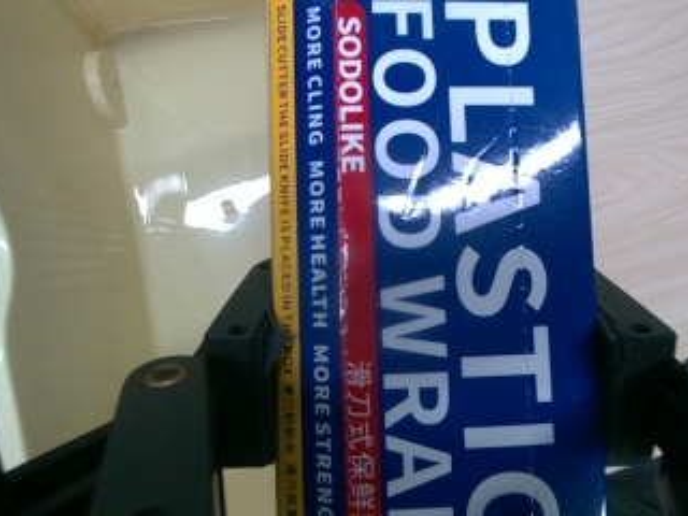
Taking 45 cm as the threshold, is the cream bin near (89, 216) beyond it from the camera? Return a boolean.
False

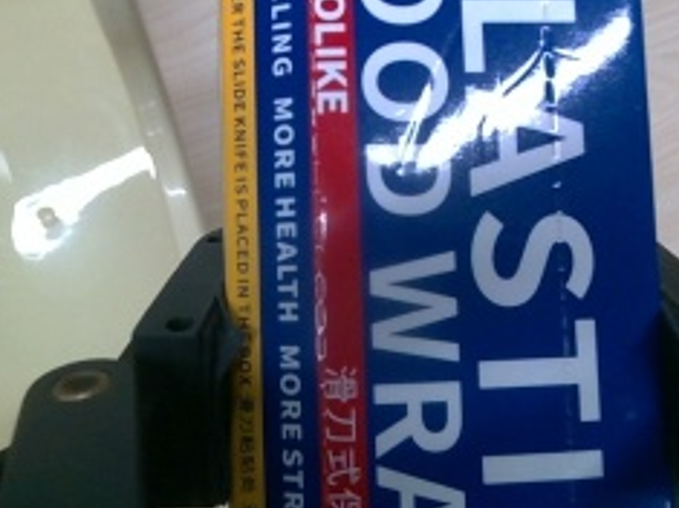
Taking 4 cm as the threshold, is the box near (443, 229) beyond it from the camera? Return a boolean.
True

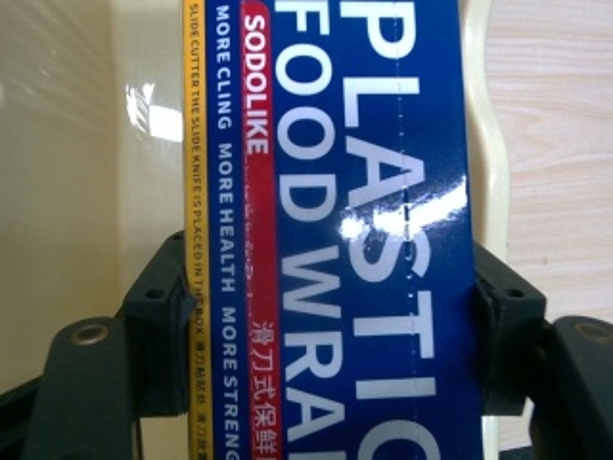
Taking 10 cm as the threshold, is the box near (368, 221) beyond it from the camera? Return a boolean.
False

